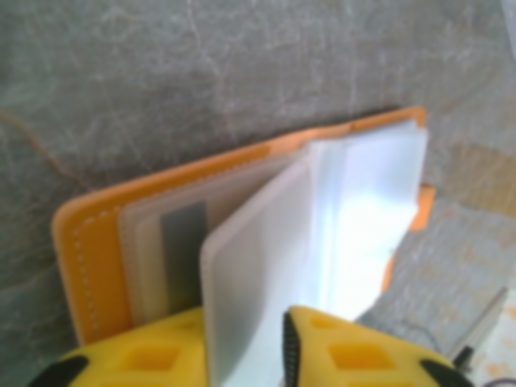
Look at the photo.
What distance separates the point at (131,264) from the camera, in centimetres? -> 7.4
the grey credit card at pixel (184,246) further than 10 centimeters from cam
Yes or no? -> No.
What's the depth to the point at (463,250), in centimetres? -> 32.4
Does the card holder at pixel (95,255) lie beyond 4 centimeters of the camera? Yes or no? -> Yes.
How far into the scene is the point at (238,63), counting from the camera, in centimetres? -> 9.0
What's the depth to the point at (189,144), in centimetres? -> 8.8
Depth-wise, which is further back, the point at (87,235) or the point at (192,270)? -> point at (192,270)
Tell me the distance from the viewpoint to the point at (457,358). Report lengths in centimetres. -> 50.6
